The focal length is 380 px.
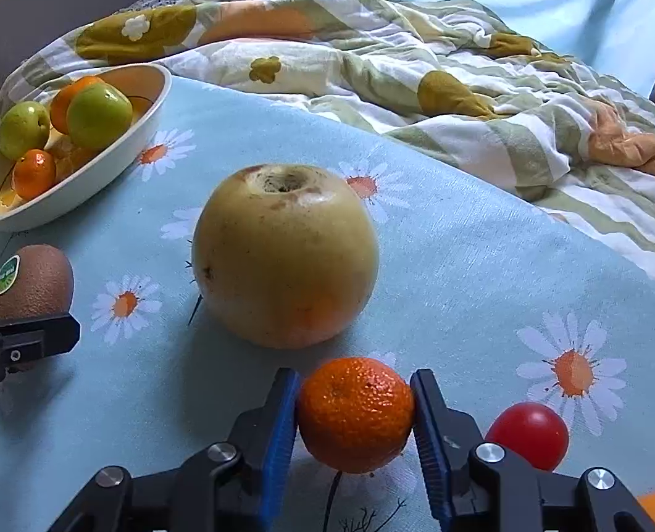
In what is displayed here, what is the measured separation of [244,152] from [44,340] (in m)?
0.165

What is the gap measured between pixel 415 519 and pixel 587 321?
0.123m

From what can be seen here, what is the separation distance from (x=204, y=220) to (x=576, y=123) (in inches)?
24.49

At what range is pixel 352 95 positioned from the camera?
617mm

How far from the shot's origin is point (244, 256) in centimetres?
11.7

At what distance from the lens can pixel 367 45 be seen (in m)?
0.724

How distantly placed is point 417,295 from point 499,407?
6.1 cm

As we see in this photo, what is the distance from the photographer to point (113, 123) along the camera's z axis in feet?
0.728

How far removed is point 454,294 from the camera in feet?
0.544

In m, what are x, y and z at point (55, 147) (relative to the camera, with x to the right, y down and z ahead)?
(-0.244, -0.108, 0.262)

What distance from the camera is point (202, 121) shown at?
267 mm

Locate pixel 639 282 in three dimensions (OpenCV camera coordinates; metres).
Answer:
(0.178, 0.007, 0.163)

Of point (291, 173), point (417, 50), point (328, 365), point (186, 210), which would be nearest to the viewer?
point (328, 365)

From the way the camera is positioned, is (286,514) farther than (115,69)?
No

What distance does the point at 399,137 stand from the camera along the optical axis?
1.460 feet

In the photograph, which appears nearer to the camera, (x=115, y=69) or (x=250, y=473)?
(x=250, y=473)

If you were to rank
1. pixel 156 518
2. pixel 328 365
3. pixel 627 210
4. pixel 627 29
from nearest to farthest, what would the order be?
1. pixel 156 518
2. pixel 328 365
3. pixel 627 210
4. pixel 627 29

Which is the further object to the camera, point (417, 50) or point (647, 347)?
point (417, 50)

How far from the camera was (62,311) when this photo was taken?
0.456 ft

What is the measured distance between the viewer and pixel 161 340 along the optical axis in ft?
0.518

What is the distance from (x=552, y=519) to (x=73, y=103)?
329mm

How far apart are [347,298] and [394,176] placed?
112 millimetres

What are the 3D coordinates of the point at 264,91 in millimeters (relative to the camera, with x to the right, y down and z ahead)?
(-121, -326, 651)
